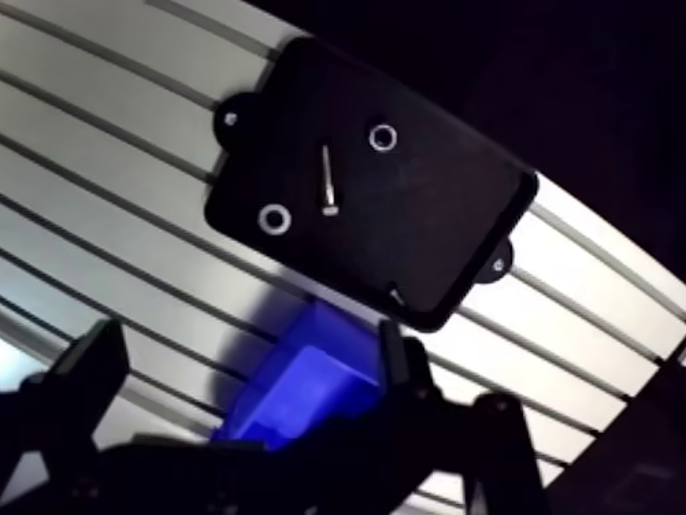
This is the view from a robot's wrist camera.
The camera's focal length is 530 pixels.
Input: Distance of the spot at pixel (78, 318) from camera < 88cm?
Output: Yes.
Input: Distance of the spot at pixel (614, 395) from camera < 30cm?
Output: No.
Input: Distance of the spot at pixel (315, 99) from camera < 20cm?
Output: No.
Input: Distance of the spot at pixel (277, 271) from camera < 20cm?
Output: No.
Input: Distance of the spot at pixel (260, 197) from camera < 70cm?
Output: Yes.
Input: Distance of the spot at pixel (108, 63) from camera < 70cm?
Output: Yes.
